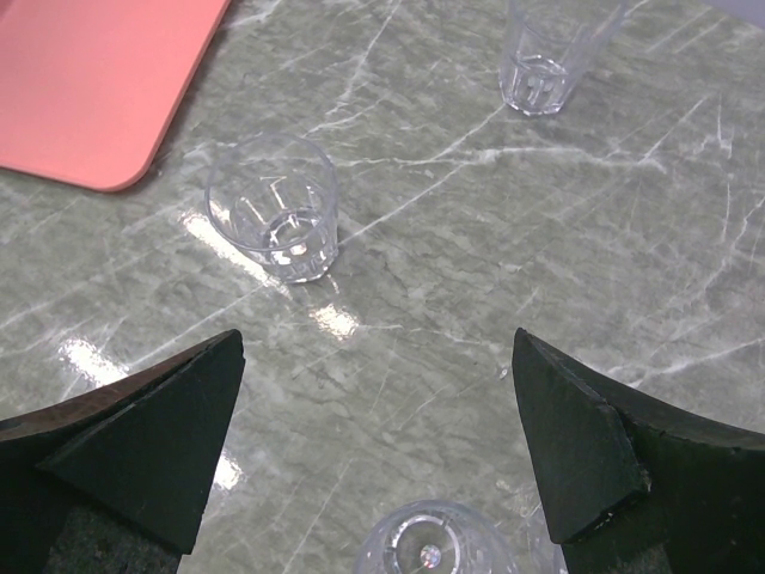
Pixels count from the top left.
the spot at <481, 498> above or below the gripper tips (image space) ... below
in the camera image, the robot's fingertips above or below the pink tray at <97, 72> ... below
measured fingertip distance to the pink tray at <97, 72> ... 44.8 cm
